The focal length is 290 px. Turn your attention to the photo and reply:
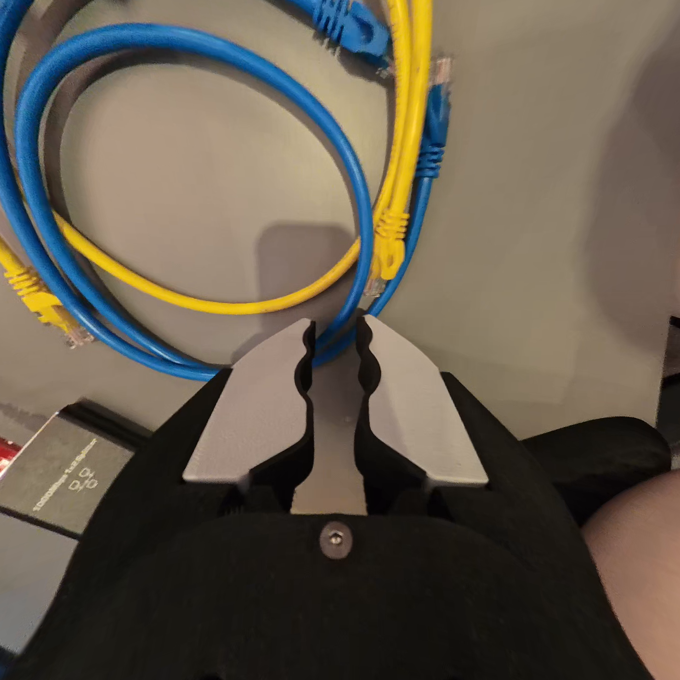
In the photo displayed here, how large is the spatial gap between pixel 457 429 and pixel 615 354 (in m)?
0.17

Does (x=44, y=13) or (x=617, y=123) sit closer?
(x=44, y=13)

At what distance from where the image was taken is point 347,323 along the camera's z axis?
0.15 metres

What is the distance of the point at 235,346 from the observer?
15.6 cm

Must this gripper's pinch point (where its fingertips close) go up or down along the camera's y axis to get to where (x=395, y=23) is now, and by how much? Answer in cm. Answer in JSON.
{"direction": "up", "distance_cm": 9.6}

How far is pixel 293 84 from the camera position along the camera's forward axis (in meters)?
0.11

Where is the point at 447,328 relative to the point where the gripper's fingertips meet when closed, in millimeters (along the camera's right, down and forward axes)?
(61, 2, 15)

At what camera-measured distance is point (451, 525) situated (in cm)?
5.2

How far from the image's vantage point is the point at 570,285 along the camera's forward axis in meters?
0.15

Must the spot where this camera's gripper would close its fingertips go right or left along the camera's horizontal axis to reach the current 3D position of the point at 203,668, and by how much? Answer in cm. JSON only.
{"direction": "left", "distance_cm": 1.6}

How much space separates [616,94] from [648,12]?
0.03 meters

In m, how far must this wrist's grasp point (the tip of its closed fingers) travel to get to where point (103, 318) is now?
0.12

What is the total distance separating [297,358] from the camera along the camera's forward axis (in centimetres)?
9.9

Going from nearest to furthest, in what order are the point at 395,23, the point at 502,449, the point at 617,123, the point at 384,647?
the point at 384,647
the point at 502,449
the point at 395,23
the point at 617,123

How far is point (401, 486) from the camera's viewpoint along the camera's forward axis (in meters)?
0.07

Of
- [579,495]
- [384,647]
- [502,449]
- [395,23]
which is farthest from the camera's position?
[579,495]

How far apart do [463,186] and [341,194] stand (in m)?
0.06

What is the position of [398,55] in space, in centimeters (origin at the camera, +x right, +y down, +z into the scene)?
(2.0, -9.8, 9.8)

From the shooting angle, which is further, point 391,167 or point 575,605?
point 391,167

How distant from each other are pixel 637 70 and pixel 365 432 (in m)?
0.18

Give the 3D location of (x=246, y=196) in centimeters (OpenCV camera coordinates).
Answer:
(-4.1, -6.4, 12.7)

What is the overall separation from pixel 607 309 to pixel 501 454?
150 mm

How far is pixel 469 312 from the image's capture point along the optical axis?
156 millimetres

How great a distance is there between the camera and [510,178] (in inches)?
5.13

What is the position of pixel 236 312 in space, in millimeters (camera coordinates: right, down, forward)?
(-52, -14, 142)

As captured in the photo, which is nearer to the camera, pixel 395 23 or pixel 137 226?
pixel 395 23

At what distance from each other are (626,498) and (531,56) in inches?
10.21
